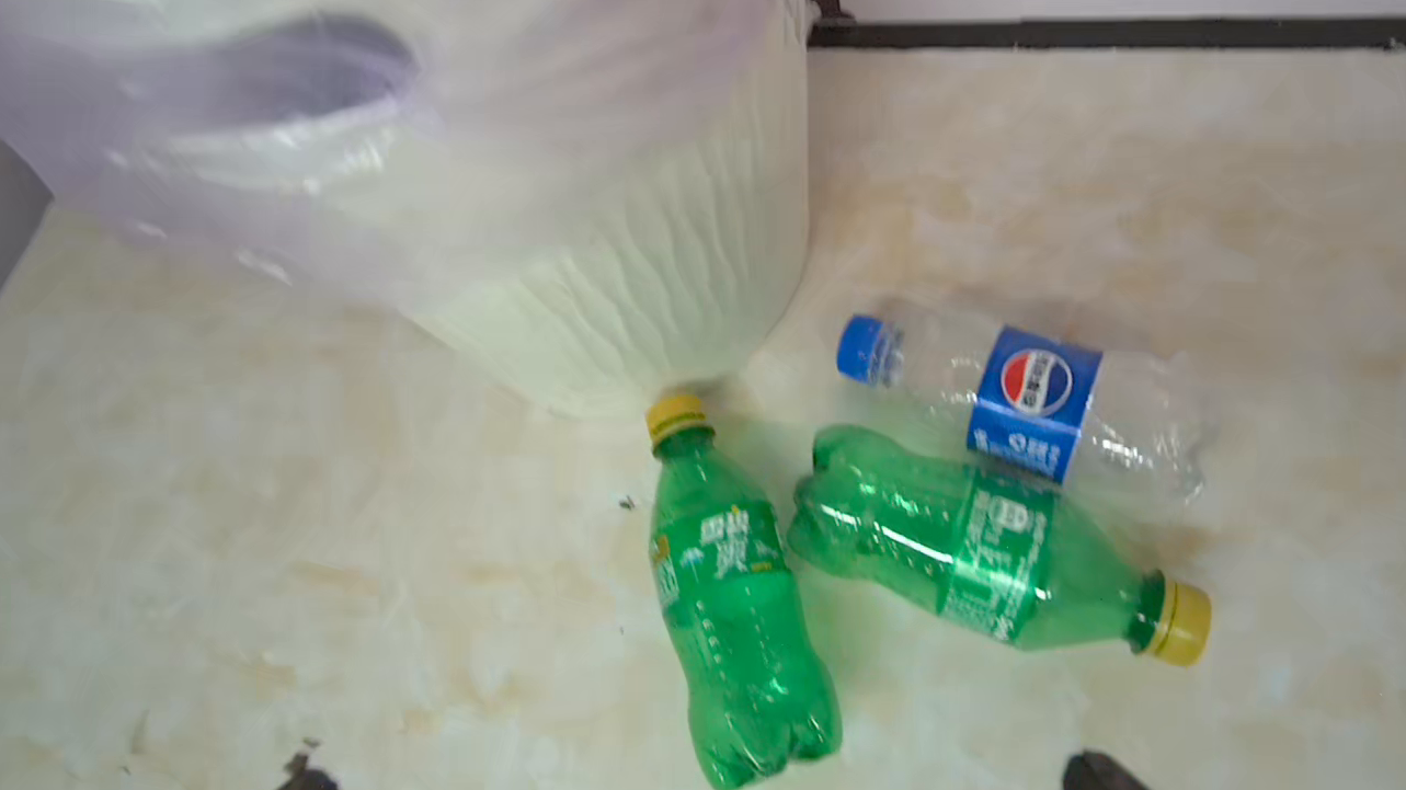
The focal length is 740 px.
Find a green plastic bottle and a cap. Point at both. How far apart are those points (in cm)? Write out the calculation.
Green plastic bottle: at (763, 706), depth ≈ 28.6 cm
Cap: at (1186, 606), depth ≈ 27.7 cm
Offset across the image ≈ 16.3 cm
Depth offset = 28.6 - 27.7 = 0.9 cm
Straight-line distance = √(offset across the image² + depth offset²) = √(16.3² + 0.9²) = 16.3 cm
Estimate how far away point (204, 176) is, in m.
0.179
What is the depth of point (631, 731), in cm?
34.7
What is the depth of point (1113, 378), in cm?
29.9
